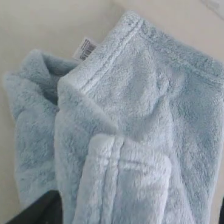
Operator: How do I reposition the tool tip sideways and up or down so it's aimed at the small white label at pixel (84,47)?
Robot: Lining up the fingers on the small white label at pixel (84,47) means moving them 6.1cm left and 4.6cm up.
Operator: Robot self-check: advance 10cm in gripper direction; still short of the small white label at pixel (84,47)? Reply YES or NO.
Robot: YES
